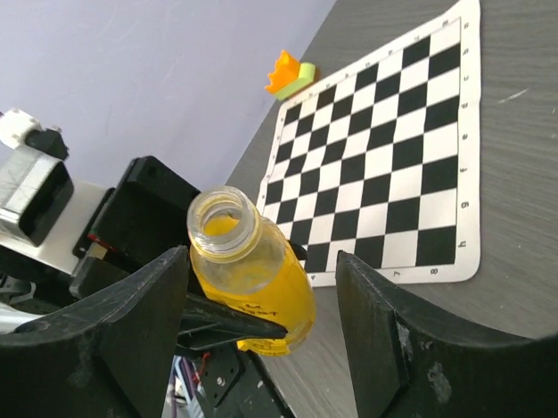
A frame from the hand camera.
Which would a lidar pulse from the camera bounce back from sooner: the yellow-orange bottle at (249, 267) or the orange-green block at (288, 74)?
=> The yellow-orange bottle
If this picture were rotated 90 degrees clockwise, which of the yellow-orange bottle at (249, 267) or the orange-green block at (288, 74) would be further left?
=> The yellow-orange bottle
